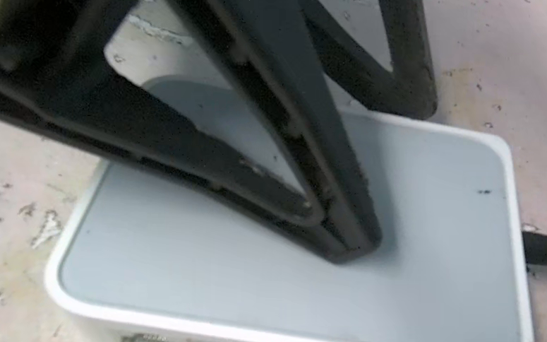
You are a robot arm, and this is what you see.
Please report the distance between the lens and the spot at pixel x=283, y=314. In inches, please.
4 in
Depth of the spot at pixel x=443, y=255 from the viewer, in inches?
4 in
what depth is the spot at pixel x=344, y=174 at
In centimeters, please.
9 cm
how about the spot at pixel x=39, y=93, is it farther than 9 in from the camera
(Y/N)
N
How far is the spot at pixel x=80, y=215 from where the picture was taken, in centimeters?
11 cm
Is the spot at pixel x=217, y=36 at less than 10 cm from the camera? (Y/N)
Y
